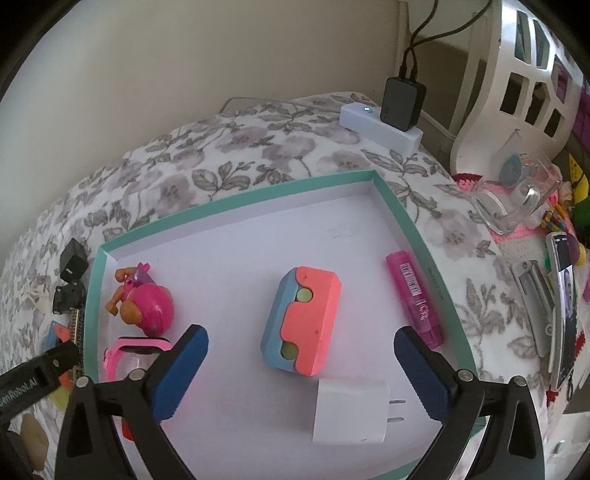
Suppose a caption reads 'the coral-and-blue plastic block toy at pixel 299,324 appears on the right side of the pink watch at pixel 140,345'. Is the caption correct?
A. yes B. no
A
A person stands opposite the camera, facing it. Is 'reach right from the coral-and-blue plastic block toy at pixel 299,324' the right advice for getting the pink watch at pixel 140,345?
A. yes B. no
A
